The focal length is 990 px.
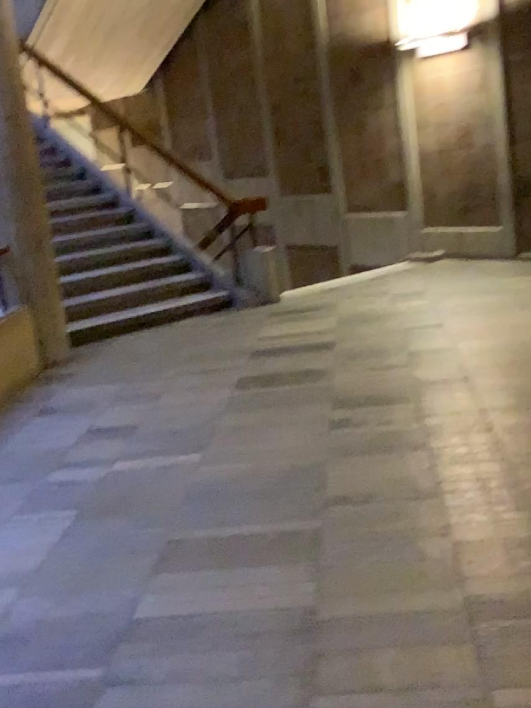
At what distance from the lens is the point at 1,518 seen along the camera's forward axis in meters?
4.13

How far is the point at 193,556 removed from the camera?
11.6 feet

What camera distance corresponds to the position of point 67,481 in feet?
14.6

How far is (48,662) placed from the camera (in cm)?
293

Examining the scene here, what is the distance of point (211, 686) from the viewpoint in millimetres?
2696

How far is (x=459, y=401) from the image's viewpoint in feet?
15.9

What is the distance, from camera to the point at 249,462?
4366 mm

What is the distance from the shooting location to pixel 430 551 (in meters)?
3.33

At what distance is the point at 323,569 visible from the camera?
331cm
